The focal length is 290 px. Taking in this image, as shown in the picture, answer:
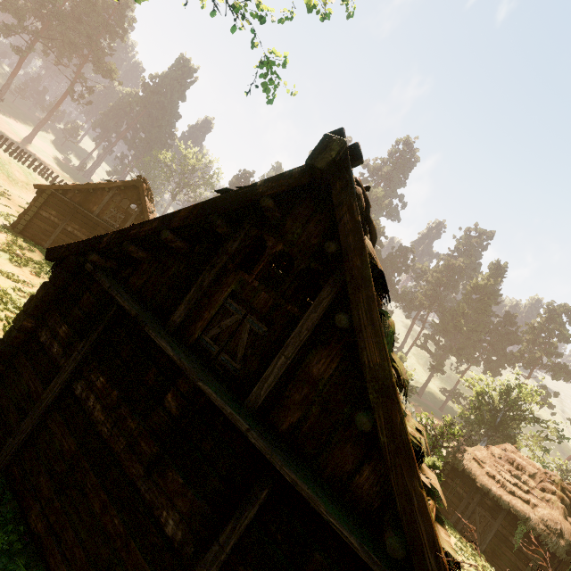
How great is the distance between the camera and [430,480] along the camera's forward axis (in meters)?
3.67

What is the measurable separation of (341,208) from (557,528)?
73.1ft

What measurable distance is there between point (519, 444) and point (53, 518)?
124 feet

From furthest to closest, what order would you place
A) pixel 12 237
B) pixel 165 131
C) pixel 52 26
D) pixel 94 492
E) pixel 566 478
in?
pixel 165 131 > pixel 52 26 > pixel 566 478 > pixel 12 237 > pixel 94 492

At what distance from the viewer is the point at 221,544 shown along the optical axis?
353cm

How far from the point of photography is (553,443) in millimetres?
70125

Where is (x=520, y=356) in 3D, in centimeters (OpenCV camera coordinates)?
(4310, 1300, 5234)

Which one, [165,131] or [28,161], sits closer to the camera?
[28,161]

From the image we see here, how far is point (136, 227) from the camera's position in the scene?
5527 mm

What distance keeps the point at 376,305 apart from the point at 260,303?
1969 mm

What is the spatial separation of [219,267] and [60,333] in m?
3.52

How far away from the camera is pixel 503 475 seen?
1803cm

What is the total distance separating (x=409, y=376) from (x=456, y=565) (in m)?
42.0

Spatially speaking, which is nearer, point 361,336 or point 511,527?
point 361,336

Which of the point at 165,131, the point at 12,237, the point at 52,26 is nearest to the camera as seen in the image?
the point at 12,237

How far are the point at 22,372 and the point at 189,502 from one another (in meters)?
4.52

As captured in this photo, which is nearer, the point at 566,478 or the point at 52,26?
the point at 566,478

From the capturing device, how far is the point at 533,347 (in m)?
56.0

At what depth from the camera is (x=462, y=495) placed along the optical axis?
19.0 metres

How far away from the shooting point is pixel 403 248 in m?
67.4

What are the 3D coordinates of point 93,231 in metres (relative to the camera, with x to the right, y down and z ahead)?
(-14.02, -3.93, 20.81)

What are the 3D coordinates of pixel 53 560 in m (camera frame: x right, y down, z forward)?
(-3.48, 4.14, 4.30)

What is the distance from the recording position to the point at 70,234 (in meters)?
20.4
